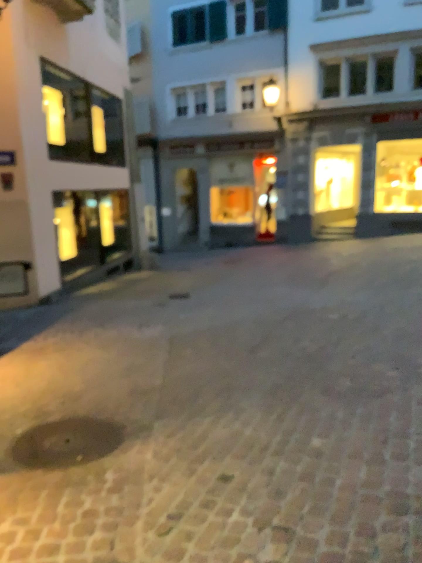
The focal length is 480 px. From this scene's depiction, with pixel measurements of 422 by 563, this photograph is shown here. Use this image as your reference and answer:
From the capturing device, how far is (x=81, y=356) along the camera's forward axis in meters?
4.81

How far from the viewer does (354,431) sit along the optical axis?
2.75 m

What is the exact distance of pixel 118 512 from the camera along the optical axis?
2236 mm

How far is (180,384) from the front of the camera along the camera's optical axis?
390 cm

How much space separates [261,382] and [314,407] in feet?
2.12

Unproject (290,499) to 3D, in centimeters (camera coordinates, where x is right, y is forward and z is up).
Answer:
(37, 217, -102)

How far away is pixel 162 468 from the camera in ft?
8.54

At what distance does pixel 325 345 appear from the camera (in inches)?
175

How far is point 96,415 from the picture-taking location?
3391 millimetres

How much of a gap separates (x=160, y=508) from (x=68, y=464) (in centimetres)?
76

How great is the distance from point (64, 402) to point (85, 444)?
778 mm

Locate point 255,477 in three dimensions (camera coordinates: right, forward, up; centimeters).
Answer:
(23, 240, -102)

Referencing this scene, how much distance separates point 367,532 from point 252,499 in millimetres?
529

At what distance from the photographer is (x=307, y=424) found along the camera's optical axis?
115 inches

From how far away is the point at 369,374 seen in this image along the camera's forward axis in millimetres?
3602

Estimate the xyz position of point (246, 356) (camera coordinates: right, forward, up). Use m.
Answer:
(0.34, 4.45, -0.76)
